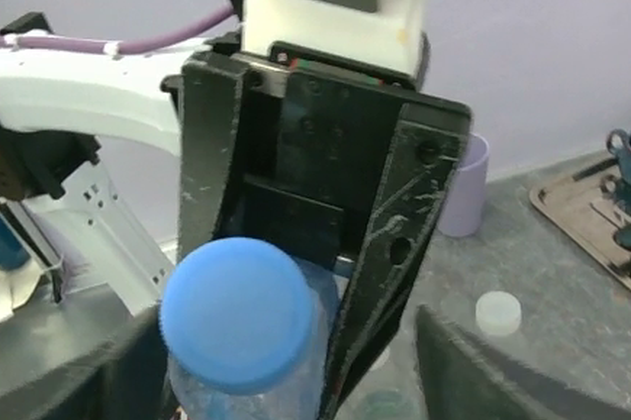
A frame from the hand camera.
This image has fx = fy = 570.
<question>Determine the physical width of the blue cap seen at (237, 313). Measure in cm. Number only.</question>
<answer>3.2</answer>
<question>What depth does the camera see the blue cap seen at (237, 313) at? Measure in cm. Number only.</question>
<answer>11.5</answer>
